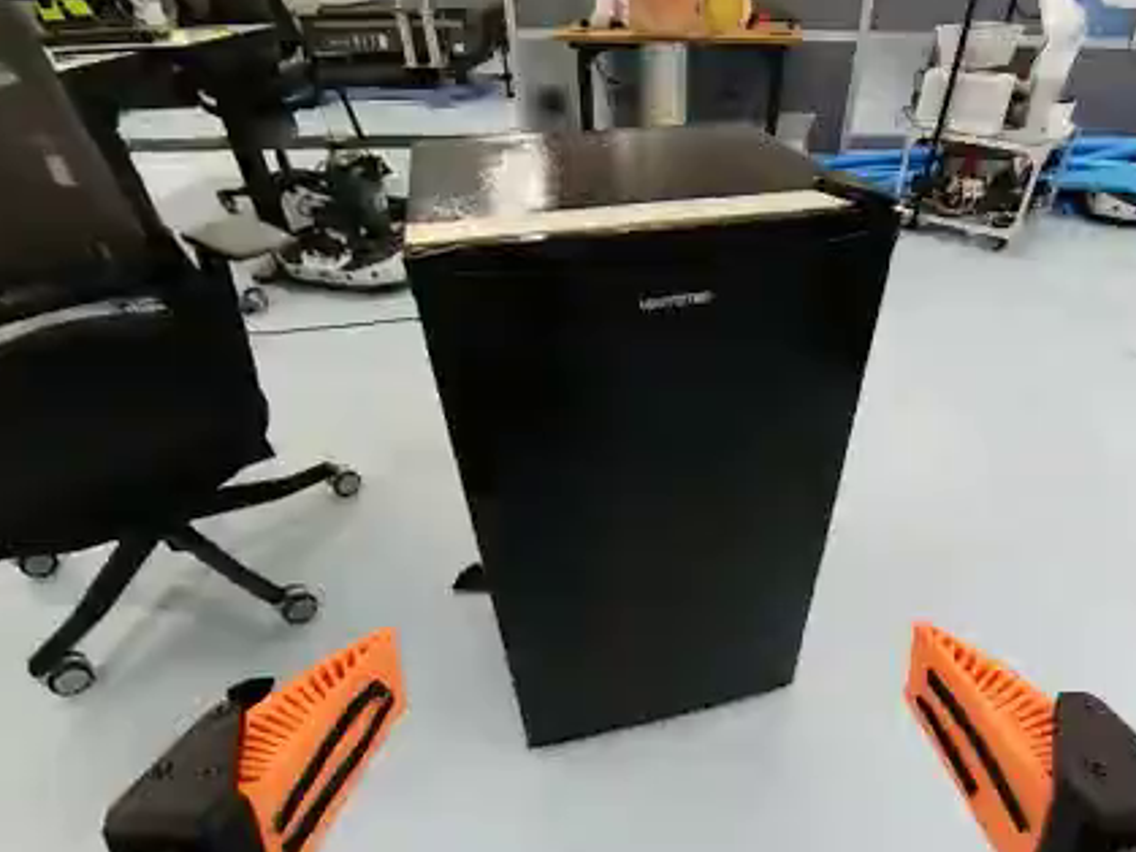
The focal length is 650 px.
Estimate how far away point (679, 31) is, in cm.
253.1
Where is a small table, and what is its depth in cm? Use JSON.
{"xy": [684, 36], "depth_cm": 250.5}
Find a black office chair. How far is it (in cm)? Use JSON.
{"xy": [33, 275], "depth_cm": 90.6}
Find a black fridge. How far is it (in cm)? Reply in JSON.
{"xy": [657, 462], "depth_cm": 71.7}
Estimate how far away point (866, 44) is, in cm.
297.6
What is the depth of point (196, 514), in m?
1.241
